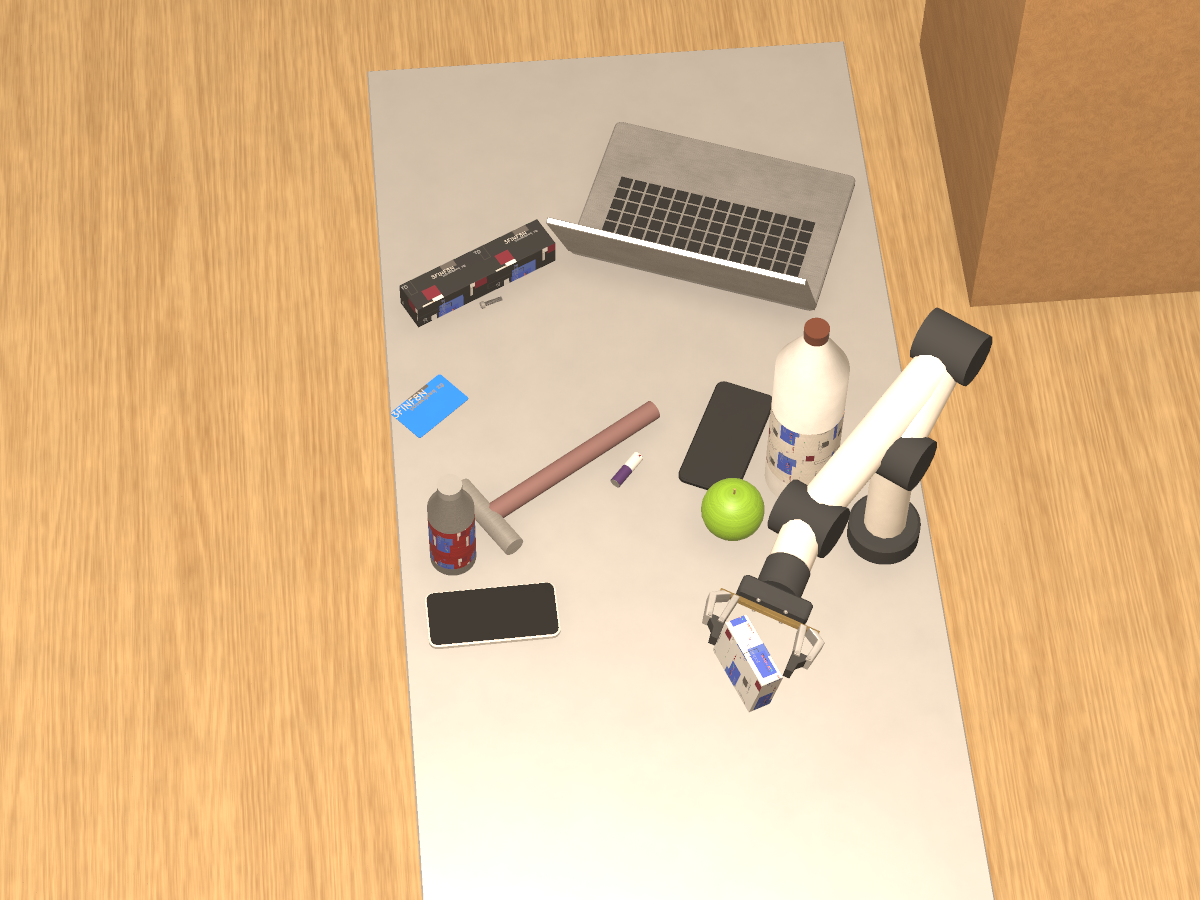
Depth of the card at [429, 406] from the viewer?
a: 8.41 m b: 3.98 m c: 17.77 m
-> b
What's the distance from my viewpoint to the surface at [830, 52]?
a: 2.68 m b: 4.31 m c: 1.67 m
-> b
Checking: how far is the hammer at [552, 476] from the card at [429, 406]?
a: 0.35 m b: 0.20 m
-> b
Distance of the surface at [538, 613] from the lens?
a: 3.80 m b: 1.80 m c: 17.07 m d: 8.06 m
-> a
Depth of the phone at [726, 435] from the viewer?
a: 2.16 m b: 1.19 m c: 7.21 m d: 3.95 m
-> d
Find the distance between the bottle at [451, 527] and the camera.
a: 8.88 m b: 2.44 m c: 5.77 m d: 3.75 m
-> d
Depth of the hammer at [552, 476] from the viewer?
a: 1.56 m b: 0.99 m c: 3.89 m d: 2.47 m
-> c
